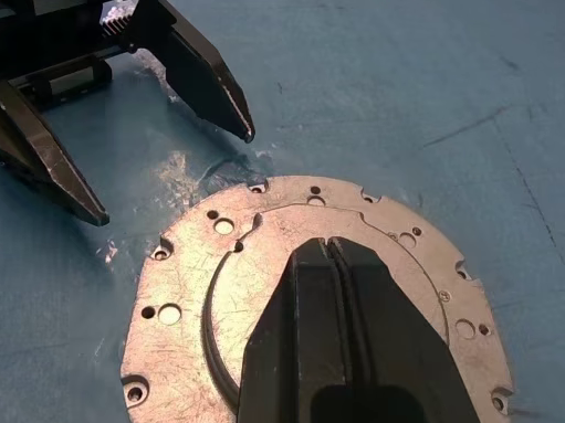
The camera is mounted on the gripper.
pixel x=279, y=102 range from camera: 21.7 cm
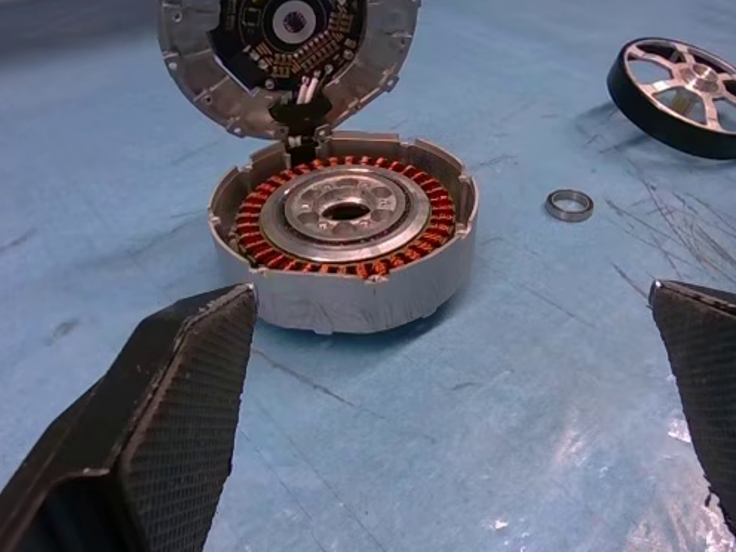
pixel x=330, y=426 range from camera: 16.3 cm
